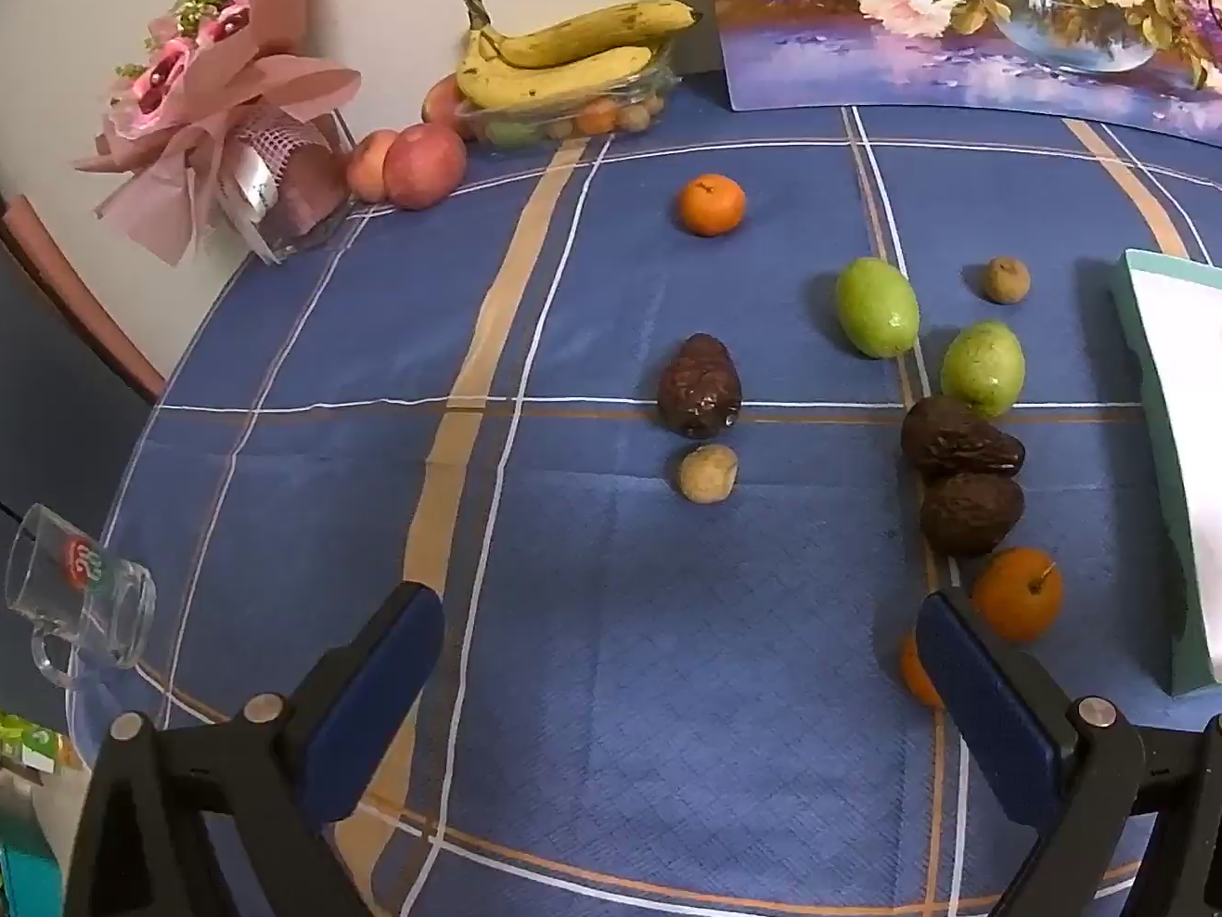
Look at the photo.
**Question:** Give me the width of the small brown-yellow round fruit seen at x=709, y=471, please.
**Answer:** 0.023 meters

**Question:** What's the depth to the small brown-yellow round fruit seen at x=709, y=471?
**Answer:** 0.226 meters

